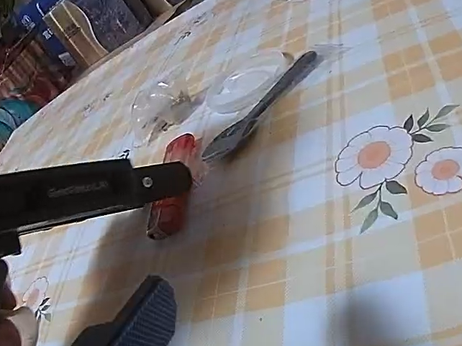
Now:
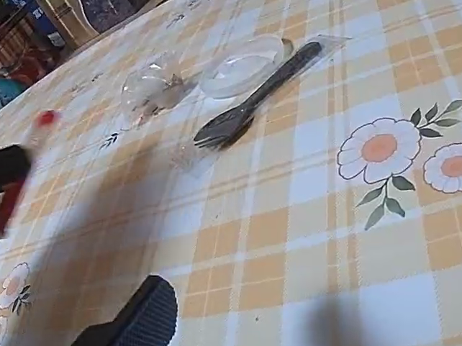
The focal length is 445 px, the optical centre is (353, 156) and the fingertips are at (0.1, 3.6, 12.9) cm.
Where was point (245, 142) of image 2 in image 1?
[248, 154]
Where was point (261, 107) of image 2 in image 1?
[264, 119]
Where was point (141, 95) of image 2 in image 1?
[150, 112]
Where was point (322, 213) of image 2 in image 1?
[321, 218]
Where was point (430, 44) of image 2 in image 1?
[423, 51]
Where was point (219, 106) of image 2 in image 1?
[224, 121]
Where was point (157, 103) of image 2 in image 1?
[166, 120]
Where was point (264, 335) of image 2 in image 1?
[268, 334]
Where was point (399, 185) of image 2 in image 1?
[392, 189]
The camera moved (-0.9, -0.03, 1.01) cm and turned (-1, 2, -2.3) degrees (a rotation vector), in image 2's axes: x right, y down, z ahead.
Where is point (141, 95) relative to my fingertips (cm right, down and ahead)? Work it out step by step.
Same point in image 1: (150, 112)
Lens distortion: too large to triangulate
Depth ≈ 30.9 cm
Right of the camera ≈ -16.2 cm
Down from the camera ≈ -4.7 cm
Offset = (right, down, depth) - fingertips = (-16.2, -4.7, 30.9) - (0.1, 3.6, 12.9) = (-16.3, -8.3, 18.0) cm
Would the fingertips close on that exact spot? no
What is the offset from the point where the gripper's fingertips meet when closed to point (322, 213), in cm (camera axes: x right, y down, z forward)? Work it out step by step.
Same point in image 1: (321, 218)
Lens distortion: small
With the camera's turn undone = (321, 218) rotated by (1, -2, 2.3) degrees = (303, 209)
Disparity in x = 303 - 322 = -19 px
Pixels from centre = 303 - 353 = -50 px
Depth = (focal length × move right - pixels from centre × move ahead) / disparity = (445 × (-0.9) - (-50) × 1.01) / (-19) = (-400.5 - (-50.5)) / (-19) = -350 / (-19) = 18.4 cm
Right of the camera = (x - centre x) × depth / focal length = (322 - 353) × 18.4 / 445 = -1.3 cm
Down from the camera = (y - centre y) × depth / focal length = (213 - 156) × 18.4 / 445 = 2.4 cm
Offset = (right, down, depth) - fingertips = (-1.3, 2.4, 18.4) - (0.1, 3.6, 12.9) = (-1.4, -1.2, 5.5) cm
Would the fingertips close on that exact spot? no
